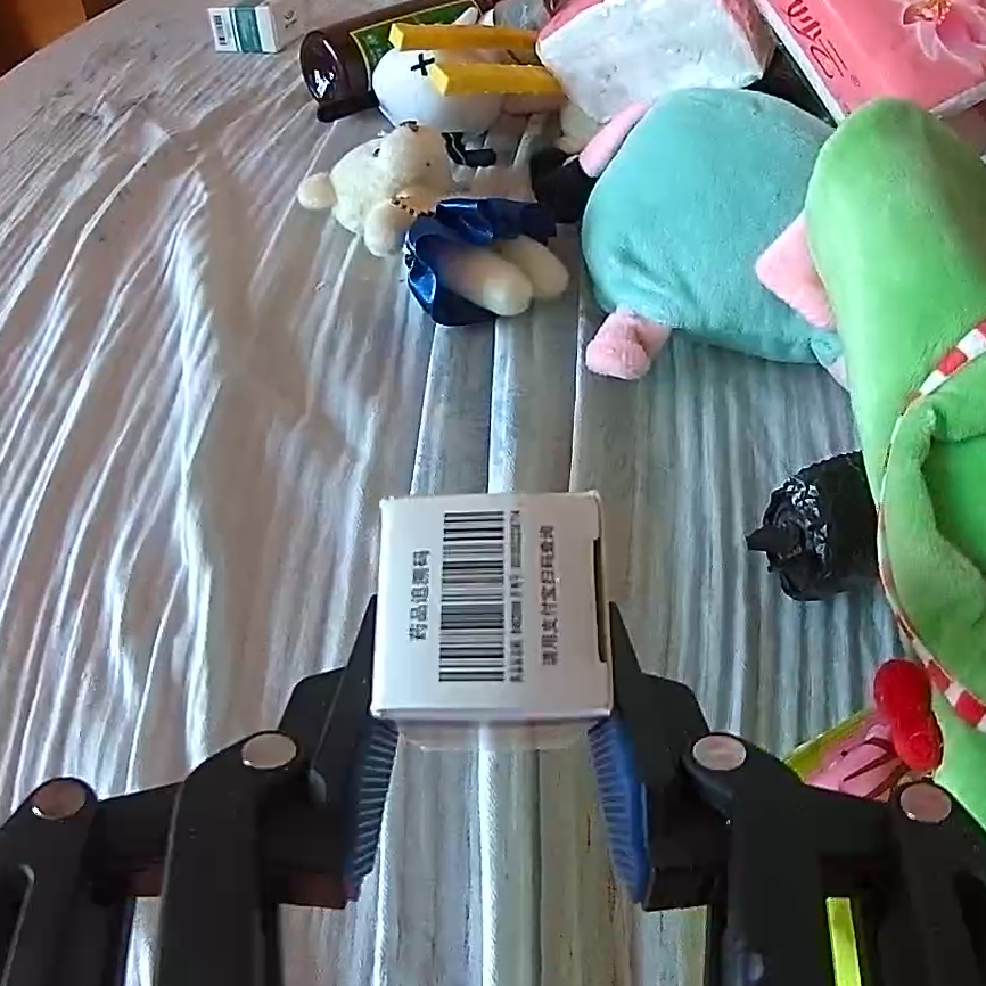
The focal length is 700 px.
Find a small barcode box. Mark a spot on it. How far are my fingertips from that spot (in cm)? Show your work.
Where the fingertips would meet: at (485, 625), depth: about 13.1 cm
Small barcode box: at (491, 625), depth: about 8.7 cm
Forward = object depth - fingertip depth = 8.7 - 13.1 = -4.4 cm
Right of the fingertips: about 0.1 cm
Down from the fingertips: about -1.2 cm
Distance = sqrt(forward^2 + right^2 + down^2) = sqrt((-4.4)^2 + 0.1^2 + (-1.2)^2) = 4.6 cm
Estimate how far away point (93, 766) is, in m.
0.158
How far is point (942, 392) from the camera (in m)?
0.121
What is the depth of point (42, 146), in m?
0.355
